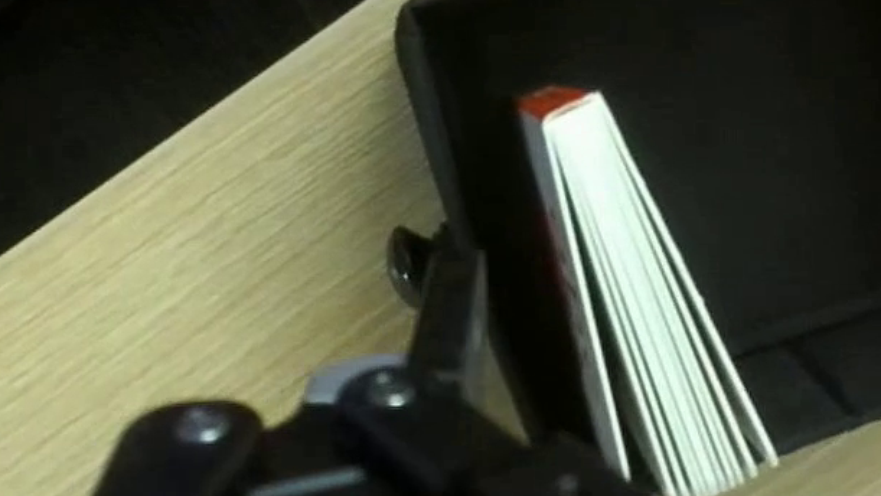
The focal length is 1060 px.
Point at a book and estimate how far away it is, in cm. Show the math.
Position in the image: (674, 418)
Endpoints: (569, 319), (685, 264)
Span in the image = √((685 - 569)² + (319 - 264)²) = 128 px
Physical span ≈ 2.8 cm
Distance from the camera = focal length · physical span / span in the image = 1060 · 2.8 / 128 = 23.2 cm
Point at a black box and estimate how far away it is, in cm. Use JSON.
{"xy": [828, 25], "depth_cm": 32.3}
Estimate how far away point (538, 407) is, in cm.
27.4
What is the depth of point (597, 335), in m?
0.224
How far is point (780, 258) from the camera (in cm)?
33.0
